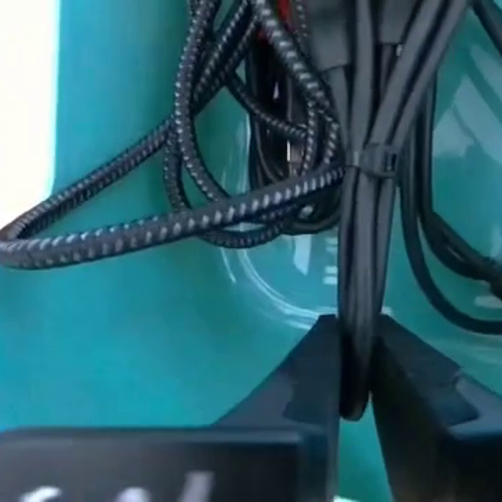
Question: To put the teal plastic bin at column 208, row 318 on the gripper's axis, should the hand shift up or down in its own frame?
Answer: down

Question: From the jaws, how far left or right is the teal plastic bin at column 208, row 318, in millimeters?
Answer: 47 mm to the left

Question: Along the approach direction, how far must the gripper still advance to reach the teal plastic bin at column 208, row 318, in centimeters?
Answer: ~4.3 cm

